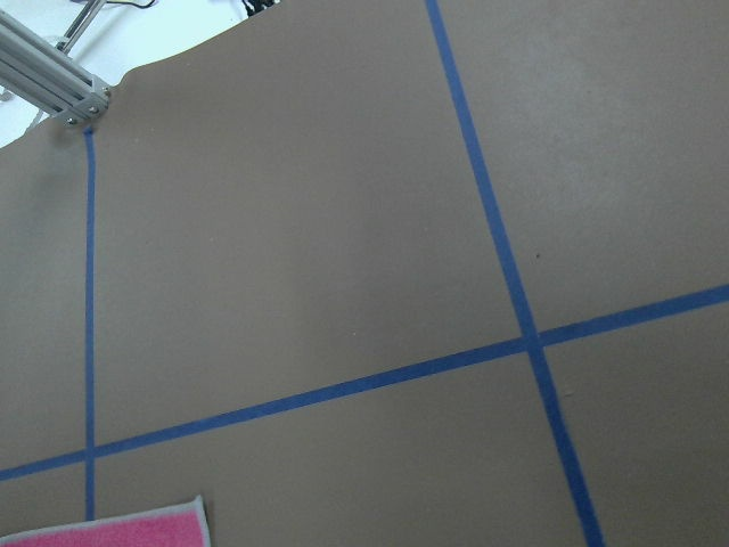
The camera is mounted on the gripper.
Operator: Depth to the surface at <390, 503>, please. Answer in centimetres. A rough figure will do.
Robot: 36 centimetres
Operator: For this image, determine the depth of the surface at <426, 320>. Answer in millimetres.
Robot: 383 millimetres
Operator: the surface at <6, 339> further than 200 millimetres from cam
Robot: yes
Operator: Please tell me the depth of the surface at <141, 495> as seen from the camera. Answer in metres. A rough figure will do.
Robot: 0.44 metres
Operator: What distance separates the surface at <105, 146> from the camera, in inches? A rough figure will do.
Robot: 23 inches
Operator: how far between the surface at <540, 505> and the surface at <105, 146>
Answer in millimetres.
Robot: 551 millimetres
